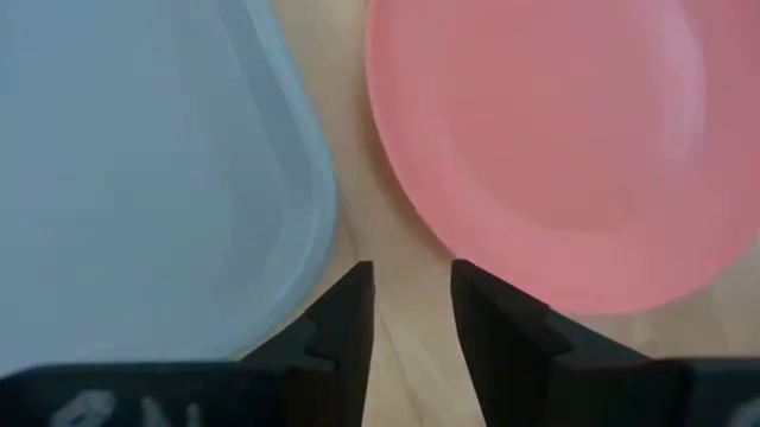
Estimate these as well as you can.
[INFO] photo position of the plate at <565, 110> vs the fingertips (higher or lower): Higher
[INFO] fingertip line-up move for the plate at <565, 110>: Right 9 cm, up 4 cm
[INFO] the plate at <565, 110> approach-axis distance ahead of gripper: 12 cm
